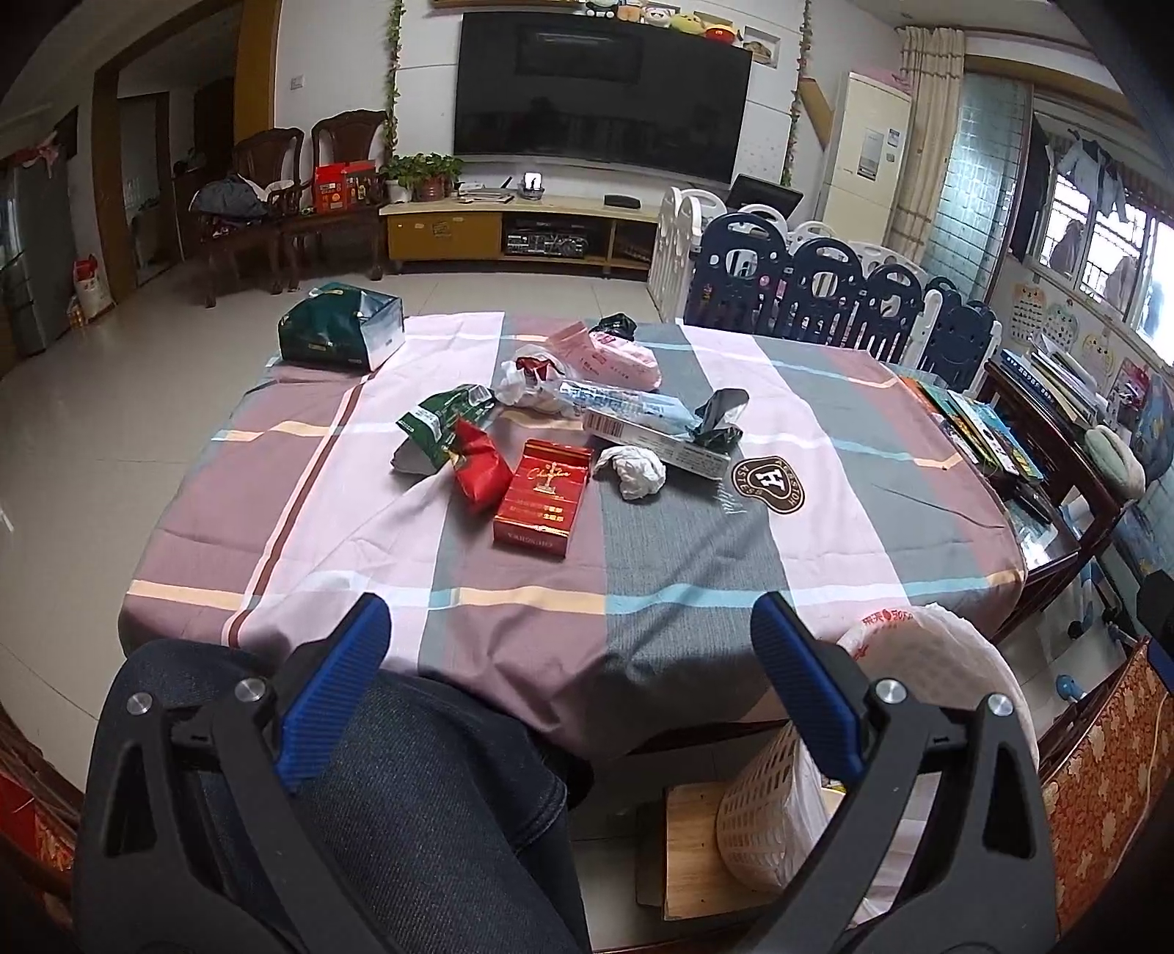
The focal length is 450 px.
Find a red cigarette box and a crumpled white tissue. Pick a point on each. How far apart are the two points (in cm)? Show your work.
Red cigarette box: at (541, 490), depth ≈ 34.8 cm
Crumpled white tissue: at (632, 472), depth ≈ 36.9 cm
Difference across the image ≈ 7.4 cm
Depth difference = 36.9 - 34.8 = 2.1 cm
Distance = √(difference across the image² + depth difference²) = √(7.4² + 2.1²) = 7.7 cm
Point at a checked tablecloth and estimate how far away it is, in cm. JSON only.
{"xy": [698, 544], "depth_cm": 34.4}
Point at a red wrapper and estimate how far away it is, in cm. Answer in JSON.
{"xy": [479, 470], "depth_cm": 33.4}
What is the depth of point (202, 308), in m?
1.964
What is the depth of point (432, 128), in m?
1.981
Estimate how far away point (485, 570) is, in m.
0.307
